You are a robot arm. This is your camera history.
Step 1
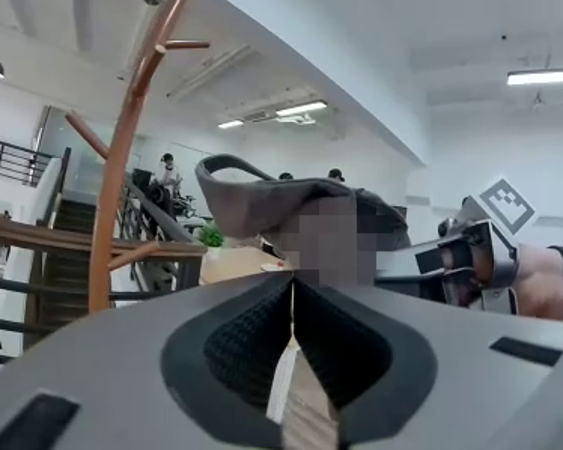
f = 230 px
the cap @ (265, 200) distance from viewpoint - 0.15 meters
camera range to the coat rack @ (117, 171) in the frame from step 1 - 0.29 meters
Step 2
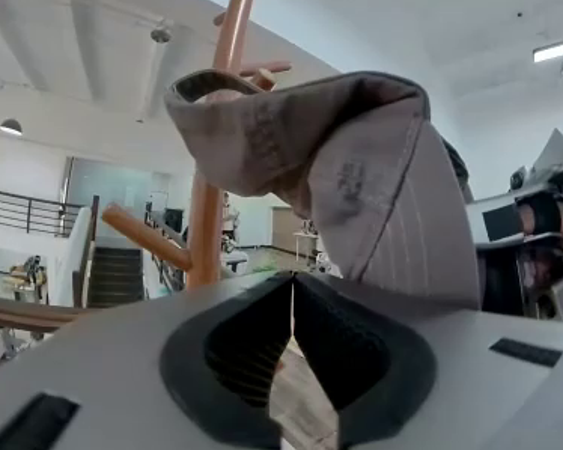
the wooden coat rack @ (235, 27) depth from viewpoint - 0.18 meters
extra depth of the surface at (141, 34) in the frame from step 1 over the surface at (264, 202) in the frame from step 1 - 2.56 meters
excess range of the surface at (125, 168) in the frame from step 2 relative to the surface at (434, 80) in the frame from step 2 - 3.56 meters
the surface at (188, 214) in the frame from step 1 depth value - 3.09 meters
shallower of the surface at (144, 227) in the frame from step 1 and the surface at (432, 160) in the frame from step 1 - the surface at (144, 227) in the frame from step 1
